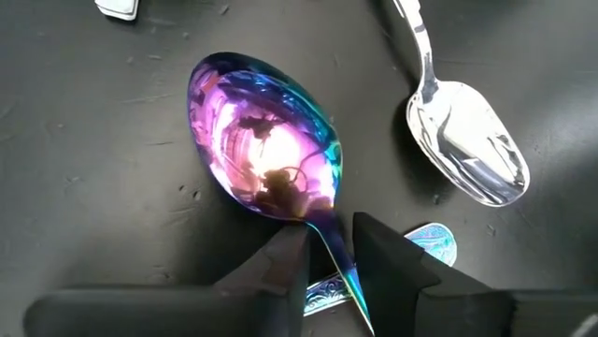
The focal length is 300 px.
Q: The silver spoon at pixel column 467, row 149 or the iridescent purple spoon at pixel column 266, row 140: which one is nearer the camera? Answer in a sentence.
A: Comparing how far the silver spoon at pixel column 467, row 149 and the iridescent purple spoon at pixel column 266, row 140 are from the camera, the nearer is the iridescent purple spoon.
